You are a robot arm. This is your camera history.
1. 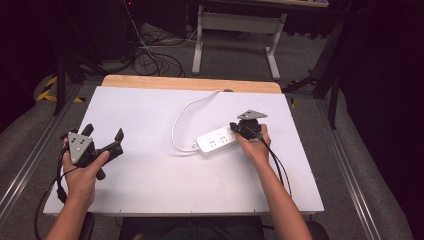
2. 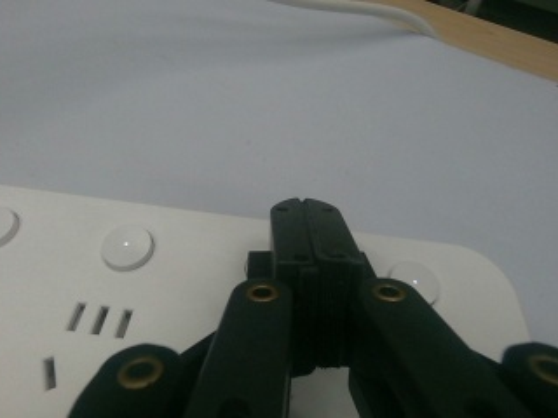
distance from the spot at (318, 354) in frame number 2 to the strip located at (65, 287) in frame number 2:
7.0 cm
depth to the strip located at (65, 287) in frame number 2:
10.0 cm
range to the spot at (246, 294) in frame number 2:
7.1 cm
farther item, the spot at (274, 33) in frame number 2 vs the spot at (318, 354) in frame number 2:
the spot at (274, 33) in frame number 2
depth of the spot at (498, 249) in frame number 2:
16.0 cm
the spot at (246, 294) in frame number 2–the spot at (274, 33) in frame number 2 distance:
21.9 cm
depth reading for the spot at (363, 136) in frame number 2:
19.4 cm
